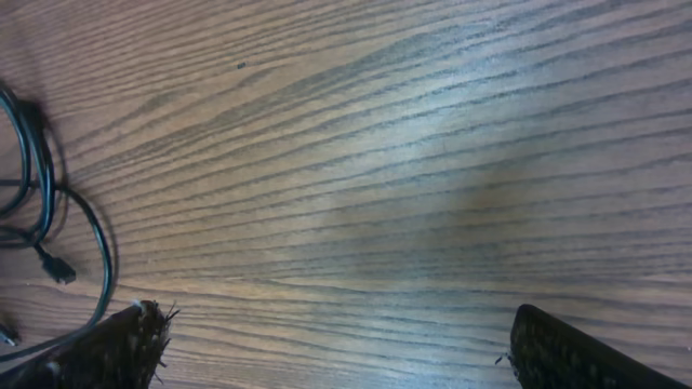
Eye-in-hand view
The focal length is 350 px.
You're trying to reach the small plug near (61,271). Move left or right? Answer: Left.
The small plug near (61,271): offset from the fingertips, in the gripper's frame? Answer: 21.4 centimeters left / 9.2 centimeters down / 14.0 centimeters forward.
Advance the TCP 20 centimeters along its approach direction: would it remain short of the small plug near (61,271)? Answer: No.
